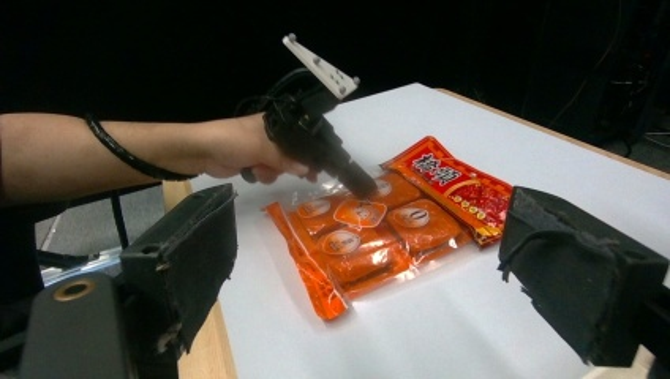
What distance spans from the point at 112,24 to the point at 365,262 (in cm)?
112.5

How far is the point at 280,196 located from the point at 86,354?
40.1 centimetres

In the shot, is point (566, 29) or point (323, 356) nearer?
point (323, 356)

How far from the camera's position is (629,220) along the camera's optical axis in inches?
13.64

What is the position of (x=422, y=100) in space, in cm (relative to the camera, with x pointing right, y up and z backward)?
(17.0, 17.1, -66.0)

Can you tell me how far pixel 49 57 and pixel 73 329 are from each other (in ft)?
4.270

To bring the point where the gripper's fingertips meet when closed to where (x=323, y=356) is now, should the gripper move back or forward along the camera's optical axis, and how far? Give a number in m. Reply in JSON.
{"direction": "forward", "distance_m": 0.151}

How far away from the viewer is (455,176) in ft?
1.375

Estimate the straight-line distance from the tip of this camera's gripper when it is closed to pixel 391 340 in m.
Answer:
0.195

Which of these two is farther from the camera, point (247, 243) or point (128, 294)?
point (247, 243)

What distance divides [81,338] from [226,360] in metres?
0.253

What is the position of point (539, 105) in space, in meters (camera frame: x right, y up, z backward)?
(0.892, 0.365, -1.483)

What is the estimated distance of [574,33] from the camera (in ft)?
4.187

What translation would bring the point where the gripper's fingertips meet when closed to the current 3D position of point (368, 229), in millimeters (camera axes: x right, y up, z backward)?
(27, -36, -246)

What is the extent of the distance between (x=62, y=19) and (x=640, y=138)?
230.7 centimetres

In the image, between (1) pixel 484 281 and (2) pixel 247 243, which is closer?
(1) pixel 484 281

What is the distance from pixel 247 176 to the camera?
0.388 m

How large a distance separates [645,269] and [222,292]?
1.053 feet

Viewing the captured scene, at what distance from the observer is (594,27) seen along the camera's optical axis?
4.038ft

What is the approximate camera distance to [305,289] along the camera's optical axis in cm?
31.8

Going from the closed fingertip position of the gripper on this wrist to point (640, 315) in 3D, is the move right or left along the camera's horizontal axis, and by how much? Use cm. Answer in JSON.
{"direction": "right", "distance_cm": 4.9}

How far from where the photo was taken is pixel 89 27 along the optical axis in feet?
3.275

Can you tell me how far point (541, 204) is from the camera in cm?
8.0

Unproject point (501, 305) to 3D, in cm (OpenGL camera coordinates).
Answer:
(13.8, -9.7, -28.3)

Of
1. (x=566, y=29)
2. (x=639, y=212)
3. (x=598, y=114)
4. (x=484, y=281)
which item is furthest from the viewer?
(x=598, y=114)

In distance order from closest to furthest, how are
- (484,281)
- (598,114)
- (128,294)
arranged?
(128,294)
(484,281)
(598,114)

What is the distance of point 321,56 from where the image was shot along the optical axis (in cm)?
133.5
